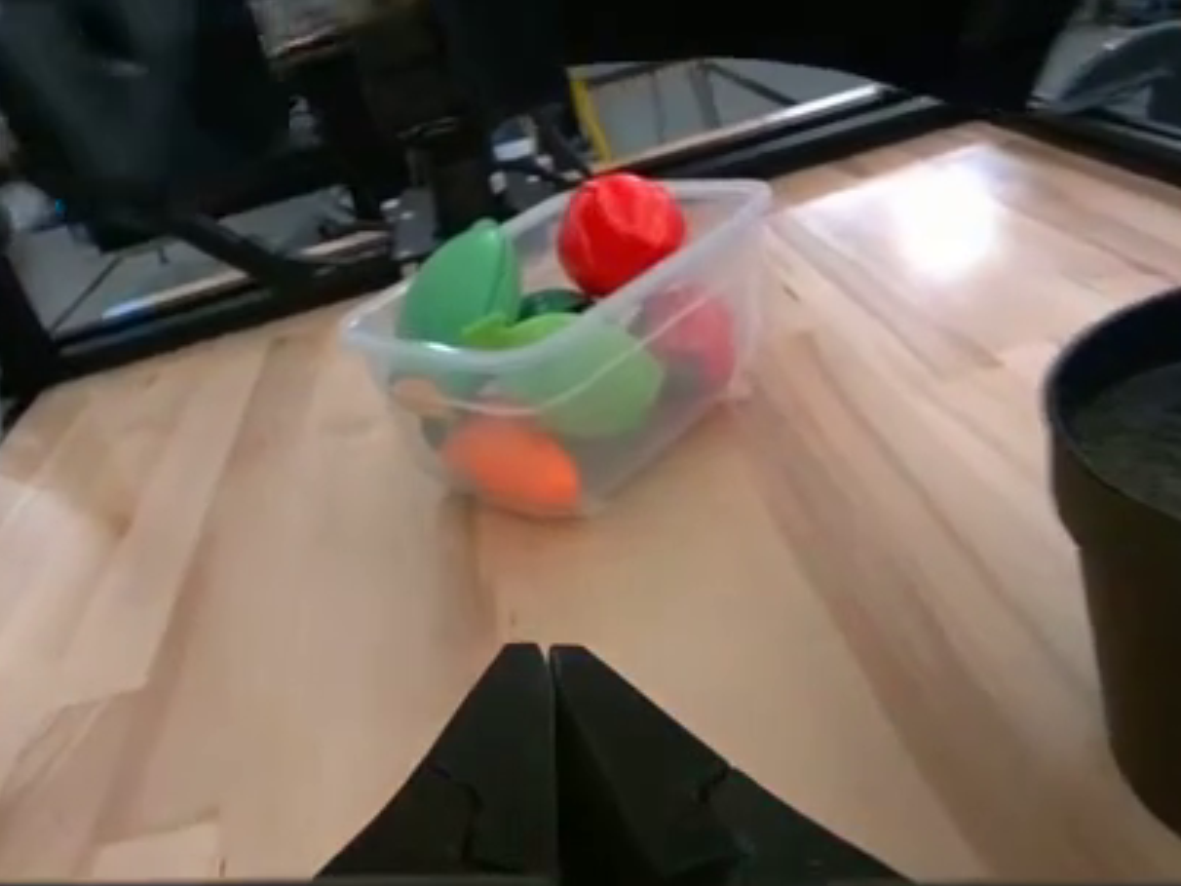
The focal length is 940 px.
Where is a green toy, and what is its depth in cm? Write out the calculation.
Location: (466, 282)
Opposite edges: (403, 312), (517, 261)
Size in the image = √((517 - 403)² + (312 - 261)²) = 125 px
Physical size ≈ 5.4 cm
Distance = focal length × physical size / size in the image = 940 × 5.4 / 125 = 40.6 cm
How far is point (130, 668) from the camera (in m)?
0.38
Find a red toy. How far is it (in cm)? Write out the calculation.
Location: (624, 226)
Opposite edges: (562, 262), (667, 192)
Size in the image = √((667 - 562)² + (262 - 192)²) = 126 px
Physical size ≈ 5.5 cm
Distance = focal length × physical size / size in the image = 940 × 5.5 / 126 = 41.0 cm
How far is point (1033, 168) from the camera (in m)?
0.57
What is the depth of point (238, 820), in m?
0.29
